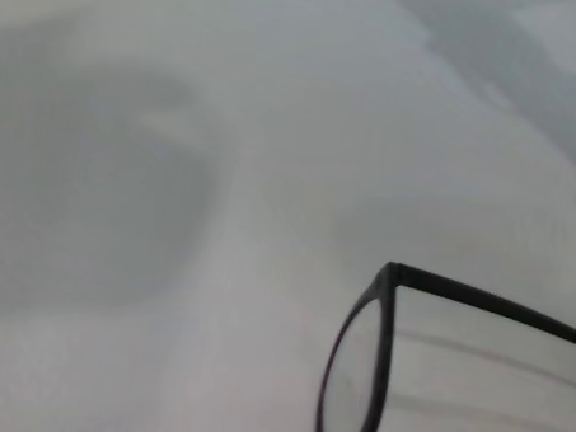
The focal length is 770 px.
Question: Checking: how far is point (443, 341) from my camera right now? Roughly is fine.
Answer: 32 centimetres

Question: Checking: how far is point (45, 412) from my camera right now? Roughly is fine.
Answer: 25 centimetres

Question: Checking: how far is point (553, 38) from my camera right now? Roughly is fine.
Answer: 46 centimetres

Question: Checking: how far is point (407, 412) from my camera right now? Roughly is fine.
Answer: 30 centimetres

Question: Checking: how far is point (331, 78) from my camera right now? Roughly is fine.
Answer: 38 centimetres

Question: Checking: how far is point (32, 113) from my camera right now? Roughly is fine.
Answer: 31 centimetres

